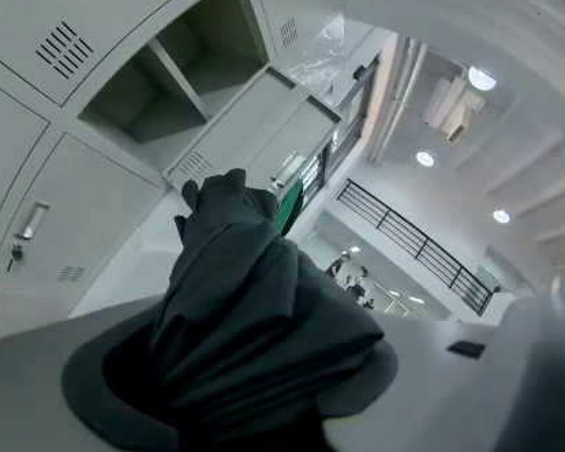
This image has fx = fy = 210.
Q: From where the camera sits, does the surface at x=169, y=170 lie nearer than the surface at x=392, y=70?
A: Yes.
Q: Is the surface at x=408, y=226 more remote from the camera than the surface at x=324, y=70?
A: Yes.
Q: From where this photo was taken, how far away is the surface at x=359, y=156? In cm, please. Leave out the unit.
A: 563.3
